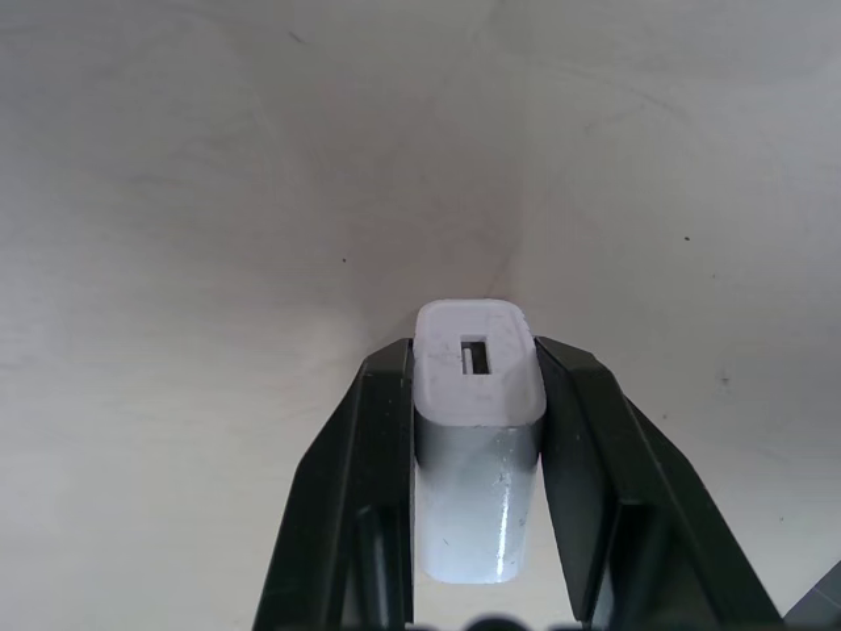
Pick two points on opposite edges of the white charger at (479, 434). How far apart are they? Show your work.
Actual size ≈ 5.7 cm
Opposite edges: (479, 300), (479, 583)
Size in the image = 583 - 300 = 283 px
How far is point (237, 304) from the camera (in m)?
0.11
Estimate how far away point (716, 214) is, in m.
0.10
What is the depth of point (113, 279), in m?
0.10
